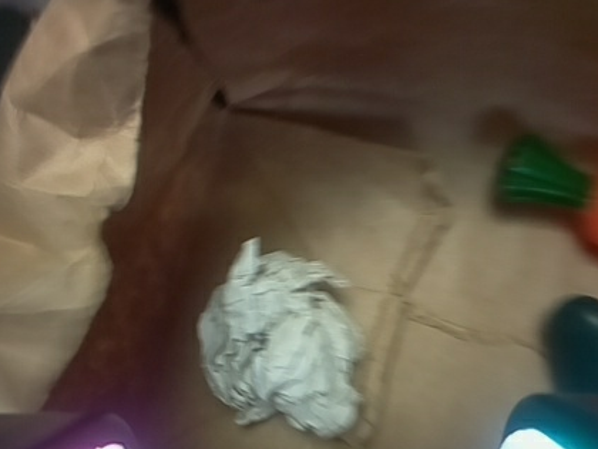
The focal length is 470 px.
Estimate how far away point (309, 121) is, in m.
0.184
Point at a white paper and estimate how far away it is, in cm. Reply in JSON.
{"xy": [279, 344], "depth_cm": 14.0}
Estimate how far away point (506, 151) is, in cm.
16.9
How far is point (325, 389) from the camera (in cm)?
13.8
